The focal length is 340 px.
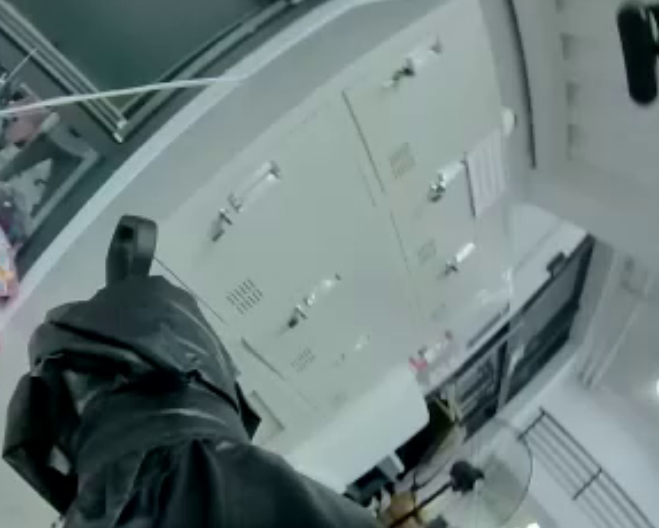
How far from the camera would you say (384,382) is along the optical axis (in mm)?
1189

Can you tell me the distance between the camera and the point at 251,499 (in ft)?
0.26

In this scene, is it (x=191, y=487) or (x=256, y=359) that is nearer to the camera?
(x=191, y=487)

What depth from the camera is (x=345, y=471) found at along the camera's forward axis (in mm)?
1319

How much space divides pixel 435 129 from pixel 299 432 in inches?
36.34

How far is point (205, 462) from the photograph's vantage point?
0.08 m

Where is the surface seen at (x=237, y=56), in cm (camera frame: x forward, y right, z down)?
(111.7, -25.4, -69.6)

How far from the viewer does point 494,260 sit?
49.37 inches

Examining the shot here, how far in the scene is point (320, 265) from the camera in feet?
2.58

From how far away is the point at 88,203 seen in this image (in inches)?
37.46

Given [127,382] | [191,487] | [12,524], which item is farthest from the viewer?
[12,524]

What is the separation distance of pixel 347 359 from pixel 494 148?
0.70 m

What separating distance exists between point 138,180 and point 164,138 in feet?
0.69

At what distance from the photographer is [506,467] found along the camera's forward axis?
5.03m

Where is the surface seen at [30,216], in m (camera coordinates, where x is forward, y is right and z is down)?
(1.075, -1.122, -0.272)

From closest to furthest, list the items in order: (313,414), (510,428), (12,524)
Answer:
(12,524), (313,414), (510,428)

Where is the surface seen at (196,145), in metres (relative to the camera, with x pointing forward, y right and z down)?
(0.722, -0.265, -0.263)

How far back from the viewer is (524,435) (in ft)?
17.36

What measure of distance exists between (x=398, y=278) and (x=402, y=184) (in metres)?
0.25

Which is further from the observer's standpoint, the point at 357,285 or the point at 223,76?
the point at 223,76

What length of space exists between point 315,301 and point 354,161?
31.2cm

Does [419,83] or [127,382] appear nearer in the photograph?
[127,382]

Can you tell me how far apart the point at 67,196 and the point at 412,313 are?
1242 mm
